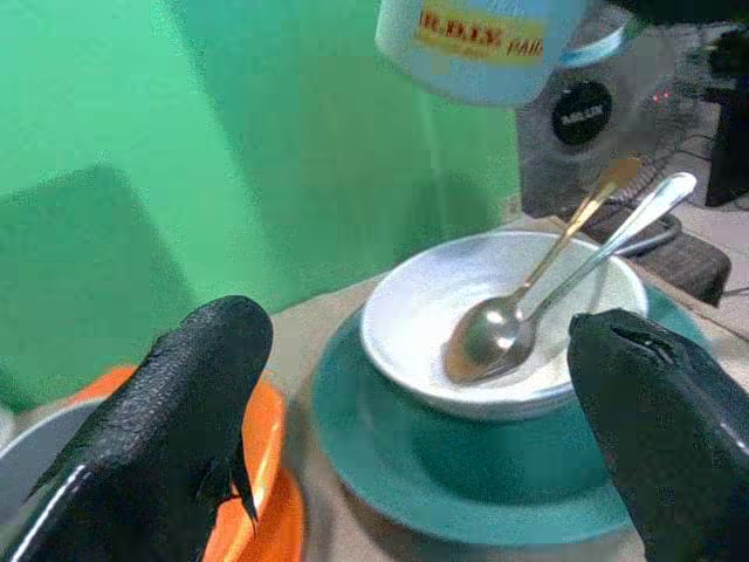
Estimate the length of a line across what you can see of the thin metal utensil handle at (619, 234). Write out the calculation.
Actual span ≈ 11.2 cm
Opposite edges: (539, 303), (691, 174)
Span in the image = sqrt((691 - 539)^2 + (303 - 174)^2) = 199 px
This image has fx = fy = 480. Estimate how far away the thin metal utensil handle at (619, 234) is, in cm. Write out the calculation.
Distance from the camera = focal length * actual span / span in the image = 480 * 11.2 / 199 = 27.0 cm
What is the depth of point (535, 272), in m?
0.304
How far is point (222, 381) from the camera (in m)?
0.076
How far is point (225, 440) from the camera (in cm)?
7.7
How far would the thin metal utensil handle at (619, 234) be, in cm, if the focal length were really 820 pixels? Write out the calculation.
Distance from the camera = focal length * actual span / span in the image = 820 * 11.2 / 199 = 46.2 cm
